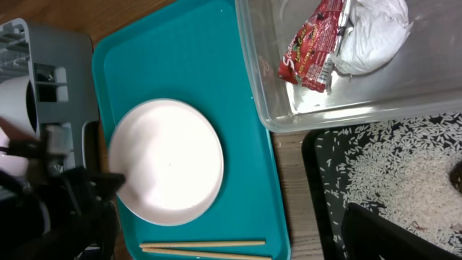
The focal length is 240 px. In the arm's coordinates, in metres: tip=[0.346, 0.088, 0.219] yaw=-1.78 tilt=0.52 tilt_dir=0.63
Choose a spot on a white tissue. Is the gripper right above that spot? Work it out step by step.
White tissue: pixel (372, 43)
Spot straight below the gripper: (298, 142)
Gap right in the image ~ 0.072 m
Gap up in the image ~ 0.106 m
Image right, in the arm's axes = (cos(yaw), sin(yaw)) = (cos(-1.78), sin(-1.78)) = (-0.208, -0.978)
Image up, in the arm's axes = (-sin(yaw), cos(yaw)) = (0.978, -0.208)
Move = gap right * image right + gap up * image up = 0.072 * (-0.208, -0.978) + 0.106 * (0.978, -0.208) = (0.089, -0.092) m
Target = tip + move = (0.346, 0.088) + (0.089, -0.092) = (0.435, -0.004) m
Length of the move = sqrt(0.089**2 + (-0.092)**2) = 0.128 m
Lined up (within 0.02 m)? 0.128 >= 0.02, so no
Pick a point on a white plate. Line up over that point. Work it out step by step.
White plate: pixel (166, 152)
Spot straight below the gripper: (298, 142)
Gap right in the image ~ -0.211 m
Gap up in the image ~ -0.032 m
Image right, in the arm's axes = (cos(yaw), sin(yaw)) = (cos(-1.78), sin(-1.78)) = (-0.208, -0.978)
Image up, in the arm's axes = (-sin(yaw), cos(yaw)) = (0.978, -0.208)
Move = gap right * image right + gap up * image up = -0.211 * (-0.208, -0.978) + (-0.032) * (0.978, -0.208) = (0.013, 0.213) m
Target = tip + move = (0.346, 0.088) + (0.013, 0.213) = (0.359, 0.301) m
Length of the move = sqrt(0.013**2 + 0.213**2) = 0.213 m
Lined up to begin with (within 0.02 m)? 0.213 >= 0.02, so no
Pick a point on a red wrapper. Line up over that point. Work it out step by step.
Red wrapper: pixel (307, 64)
Spot straight below the gripper: (298, 142)
Gap right in the image ~ 0.010 m
Gap up in the image ~ 0.094 m
Image right, in the arm's axes = (cos(yaw), sin(yaw)) = (cos(-1.78), sin(-1.78)) = (-0.208, -0.978)
Image up, in the arm's axes = (-sin(yaw), cos(yaw)) = (0.978, -0.208)
Move = gap right * image right + gap up * image up = 0.010 * (-0.208, -0.978) + 0.094 * (0.978, -0.208) = (0.090, -0.029) m
Target = tip + move = (0.346, 0.088) + (0.090, -0.029) = (0.436, 0.059) m
Length of the move = sqrt(0.090**2 + (-0.029)**2) = 0.095 m
Lined up to begin with (within 0.02 m)? 0.095 >= 0.02, so no
